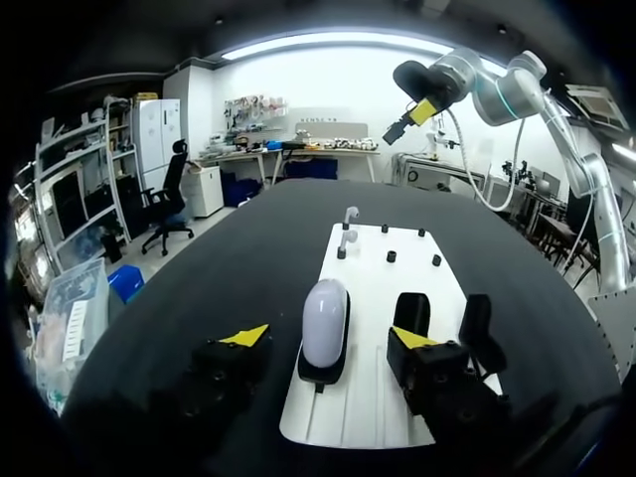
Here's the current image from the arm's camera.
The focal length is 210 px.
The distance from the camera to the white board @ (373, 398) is 11 cm.
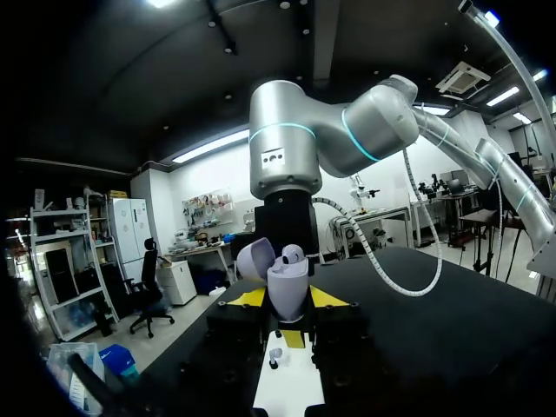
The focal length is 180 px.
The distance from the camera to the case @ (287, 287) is 10 cm.
